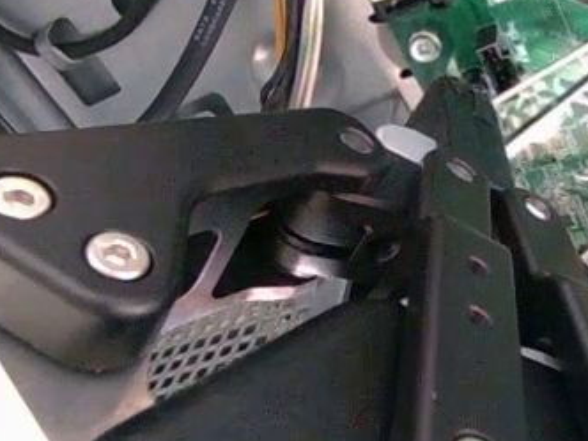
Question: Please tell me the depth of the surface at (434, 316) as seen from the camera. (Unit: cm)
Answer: 7.9 cm.

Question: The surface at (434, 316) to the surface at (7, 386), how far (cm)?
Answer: 4.3 cm.

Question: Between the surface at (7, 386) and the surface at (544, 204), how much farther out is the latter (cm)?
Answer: 5.0 cm.

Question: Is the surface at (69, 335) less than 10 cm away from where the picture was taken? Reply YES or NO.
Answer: YES.

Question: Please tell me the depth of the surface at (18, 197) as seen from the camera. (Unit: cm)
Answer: 7.7 cm.

